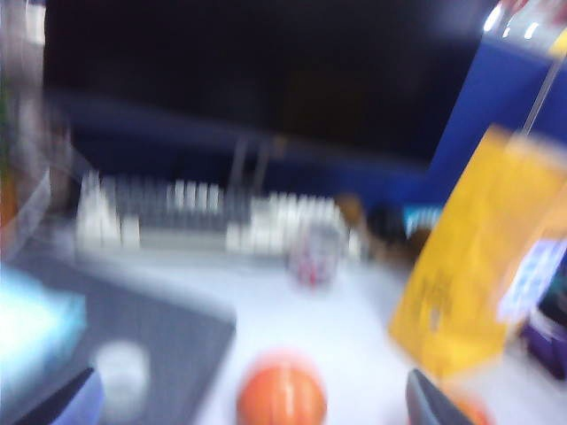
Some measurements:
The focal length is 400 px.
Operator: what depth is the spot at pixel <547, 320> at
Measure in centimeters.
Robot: The depth is 65.8 cm.
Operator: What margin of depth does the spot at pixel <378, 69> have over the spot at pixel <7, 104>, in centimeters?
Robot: That's about 17.1 cm.
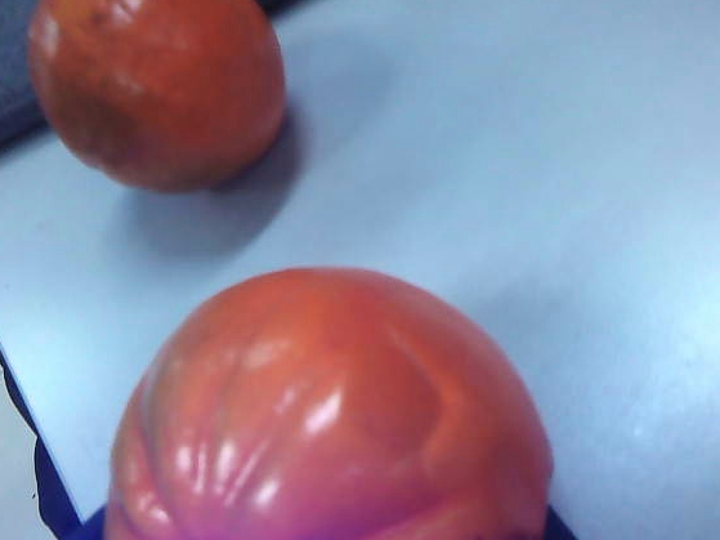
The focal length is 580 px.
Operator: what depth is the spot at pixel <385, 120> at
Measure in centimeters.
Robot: The depth is 21.8 cm.
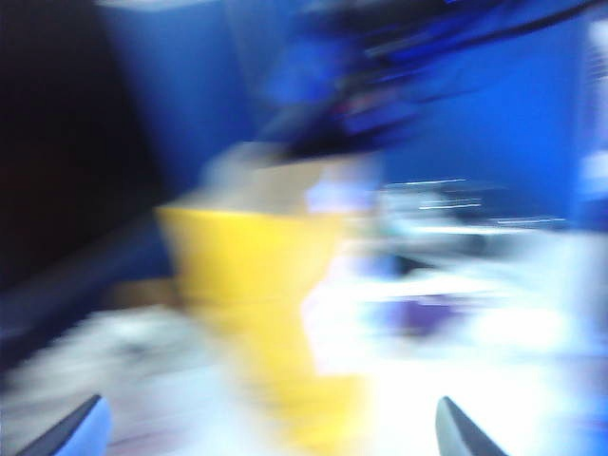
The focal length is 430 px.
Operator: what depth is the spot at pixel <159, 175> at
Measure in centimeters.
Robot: The depth is 56.9 cm.
